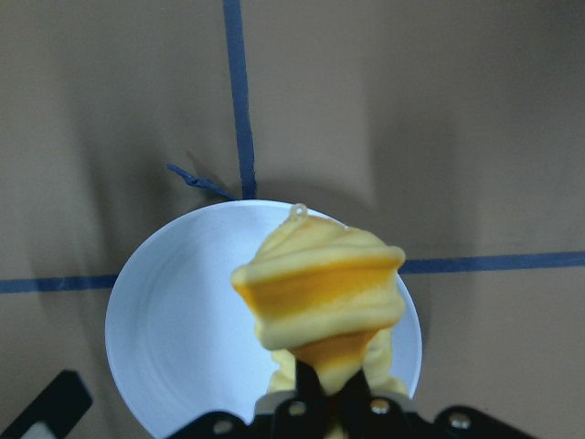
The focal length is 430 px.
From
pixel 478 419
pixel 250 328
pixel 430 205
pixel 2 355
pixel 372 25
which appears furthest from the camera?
pixel 2 355

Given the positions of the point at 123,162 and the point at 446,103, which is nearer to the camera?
the point at 446,103

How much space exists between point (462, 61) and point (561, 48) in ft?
0.180

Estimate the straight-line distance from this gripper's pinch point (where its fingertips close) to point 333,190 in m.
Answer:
0.131

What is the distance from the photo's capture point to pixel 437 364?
294mm

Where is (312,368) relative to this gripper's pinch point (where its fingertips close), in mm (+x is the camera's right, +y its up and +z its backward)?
(-6, 10, 24)

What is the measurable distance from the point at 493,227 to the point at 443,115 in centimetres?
7.7

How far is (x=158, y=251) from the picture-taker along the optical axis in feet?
0.864

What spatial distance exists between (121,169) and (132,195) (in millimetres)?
18

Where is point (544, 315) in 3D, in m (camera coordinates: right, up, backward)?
(0.164, -0.063, -0.279)

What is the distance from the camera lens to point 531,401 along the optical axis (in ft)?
0.972

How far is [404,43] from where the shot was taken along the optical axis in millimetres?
242

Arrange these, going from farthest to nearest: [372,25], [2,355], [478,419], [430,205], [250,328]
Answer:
[2,355] → [250,328] → [430,205] → [372,25] → [478,419]

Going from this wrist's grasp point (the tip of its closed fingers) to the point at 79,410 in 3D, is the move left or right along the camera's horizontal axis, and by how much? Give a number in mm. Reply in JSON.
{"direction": "left", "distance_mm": 119}

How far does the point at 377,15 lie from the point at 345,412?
0.211 meters

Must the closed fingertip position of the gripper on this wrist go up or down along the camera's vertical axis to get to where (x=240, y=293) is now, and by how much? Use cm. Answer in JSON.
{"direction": "up", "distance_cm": 3.4}

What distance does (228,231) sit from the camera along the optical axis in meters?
0.270

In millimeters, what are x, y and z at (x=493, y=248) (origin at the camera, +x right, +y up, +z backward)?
(126, -18, -269)

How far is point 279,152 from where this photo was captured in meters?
0.263

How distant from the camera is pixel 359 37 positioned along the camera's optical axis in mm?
243

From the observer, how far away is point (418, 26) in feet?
0.784

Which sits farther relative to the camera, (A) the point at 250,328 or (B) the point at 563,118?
(A) the point at 250,328

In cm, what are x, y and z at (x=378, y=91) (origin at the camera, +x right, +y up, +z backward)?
(5.0, 7.5, -24.9)

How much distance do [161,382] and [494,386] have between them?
0.765ft

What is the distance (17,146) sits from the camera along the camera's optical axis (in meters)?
0.274

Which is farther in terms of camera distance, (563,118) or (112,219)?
(112,219)

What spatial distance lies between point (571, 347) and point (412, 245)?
0.429 feet
